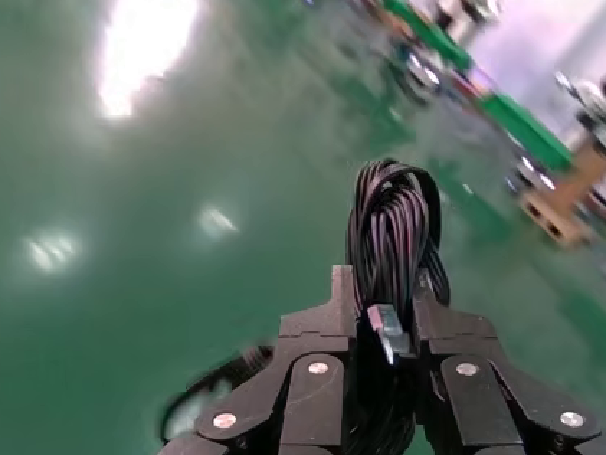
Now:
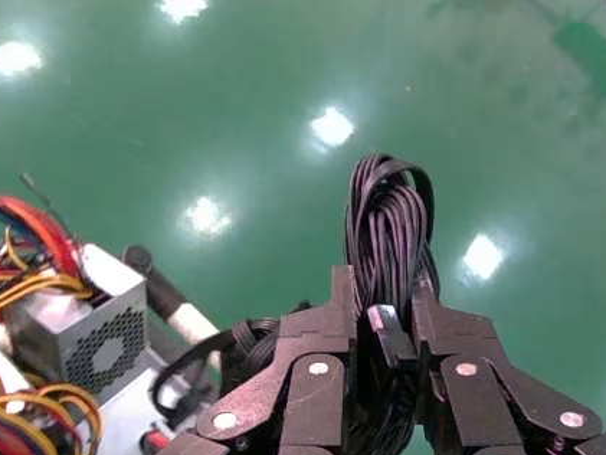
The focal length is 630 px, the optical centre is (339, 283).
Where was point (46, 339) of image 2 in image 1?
out of view
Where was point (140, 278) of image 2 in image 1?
out of view
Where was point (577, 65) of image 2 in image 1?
[579, 336]
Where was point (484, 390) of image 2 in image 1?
on the gripper
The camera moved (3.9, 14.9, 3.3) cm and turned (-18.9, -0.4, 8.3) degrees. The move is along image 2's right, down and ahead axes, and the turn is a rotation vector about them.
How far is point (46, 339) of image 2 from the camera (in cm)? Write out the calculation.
In image 1: out of view, so can't triangulate
Estimated depth ≈ 44.8 cm
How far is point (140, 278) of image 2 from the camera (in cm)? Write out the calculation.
In image 1: out of view, so can't triangulate
Estimated depth ≈ 49.2 cm
